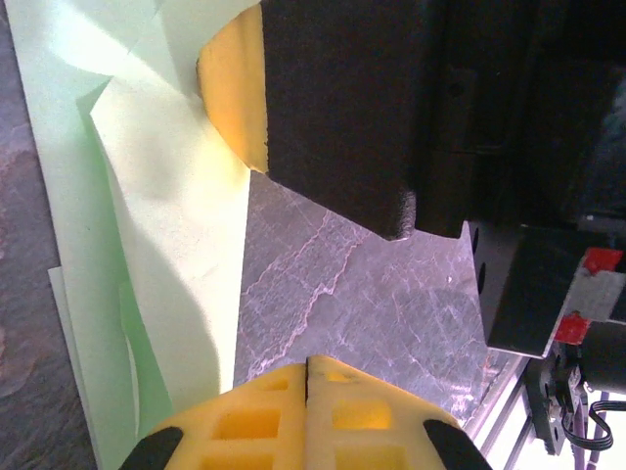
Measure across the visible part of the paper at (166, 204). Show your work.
Actual size ≈ 3.6 cm
Opposite edges: (114, 203), (246, 206)
Size in the image = sqrt((246 - 114)^2 + (206 - 203)^2) = 132 px
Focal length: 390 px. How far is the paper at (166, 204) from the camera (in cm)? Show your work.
Distance = focal length * actual size / size in the image = 390 * 3.6 / 132 = 10.6 cm
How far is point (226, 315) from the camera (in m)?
0.11
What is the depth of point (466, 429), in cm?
20.3
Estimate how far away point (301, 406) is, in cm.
6.9
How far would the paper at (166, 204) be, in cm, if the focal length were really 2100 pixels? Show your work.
Distance = focal length * actual size / size in the image = 2100 * 3.6 / 132 = 57.3 cm
